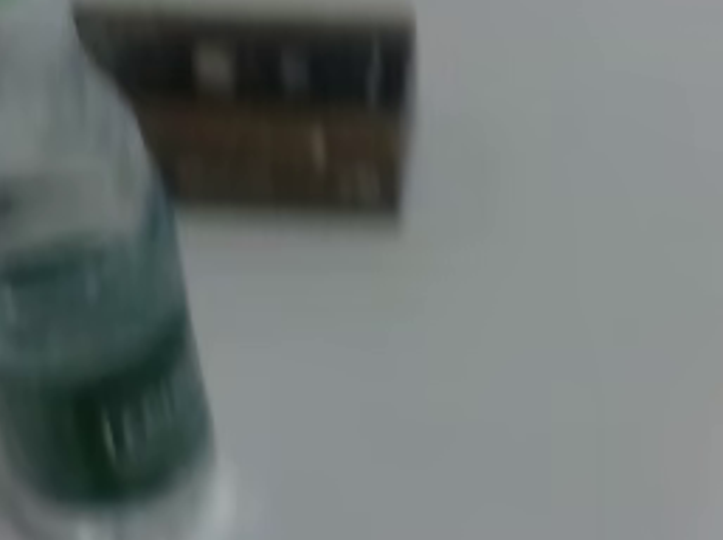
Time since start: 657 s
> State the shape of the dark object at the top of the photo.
It looks rectangular.
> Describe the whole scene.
The photo is very blurry and shows a clear bottle with a green label on the left. Behind it is a dark, brown and black rectangular object. The rest of the view is a plain, pale grey surface.
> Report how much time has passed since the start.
657 seconds have passed since the start.
> Tell me how far into the scene the dark brown box at (254, 105) sits, measured from the camera. Report lengths in inches. Leave out the unit.
22.1
> For the log: distance between the dark brown box at (254, 105) and the point at (654, 451)? Report lengths in inches. Leave out the unit.
6.9
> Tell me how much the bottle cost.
Can't tell from the photo.
